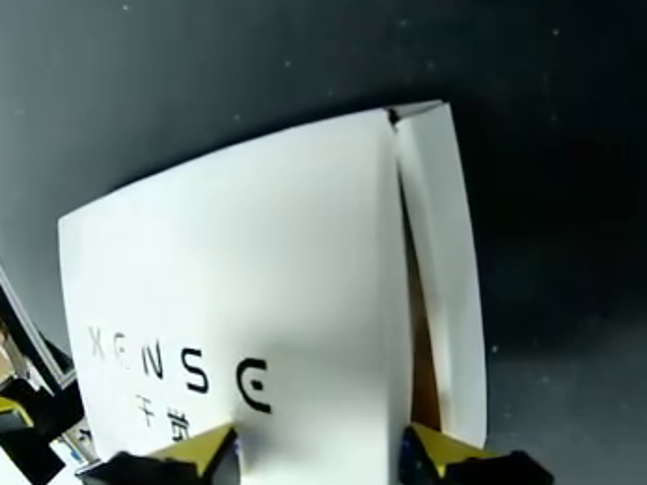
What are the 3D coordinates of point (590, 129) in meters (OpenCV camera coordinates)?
(0.072, -0.032, 0.085)

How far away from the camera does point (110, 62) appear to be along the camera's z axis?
0.531 feet

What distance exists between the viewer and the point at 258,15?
4.64 inches

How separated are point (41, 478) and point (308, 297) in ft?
10.528

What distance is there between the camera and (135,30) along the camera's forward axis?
146mm

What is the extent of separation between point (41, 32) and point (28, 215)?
206 mm

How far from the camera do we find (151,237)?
0.431 ft

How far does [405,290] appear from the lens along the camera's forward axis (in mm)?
91

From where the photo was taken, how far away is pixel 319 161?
9.3cm

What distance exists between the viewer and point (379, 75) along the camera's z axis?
109mm

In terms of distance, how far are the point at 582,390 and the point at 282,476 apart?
113mm

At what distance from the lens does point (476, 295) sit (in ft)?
0.385

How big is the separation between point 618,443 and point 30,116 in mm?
414

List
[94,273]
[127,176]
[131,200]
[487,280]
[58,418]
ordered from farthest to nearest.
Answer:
[58,418] → [127,176] → [94,273] → [131,200] → [487,280]

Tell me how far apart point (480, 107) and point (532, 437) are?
0.135 metres

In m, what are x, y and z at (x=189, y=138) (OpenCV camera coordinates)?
(-0.057, -0.046, 0.158)

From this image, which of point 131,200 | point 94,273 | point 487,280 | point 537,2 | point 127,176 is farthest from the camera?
point 127,176

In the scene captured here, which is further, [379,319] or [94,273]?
[94,273]

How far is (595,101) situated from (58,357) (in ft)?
5.079

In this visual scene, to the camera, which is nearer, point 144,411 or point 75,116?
point 144,411

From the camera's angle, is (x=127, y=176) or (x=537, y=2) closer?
(x=537, y=2)

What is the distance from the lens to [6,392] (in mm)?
1660

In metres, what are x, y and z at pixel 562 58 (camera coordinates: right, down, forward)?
(0.062, -0.050, 0.081)
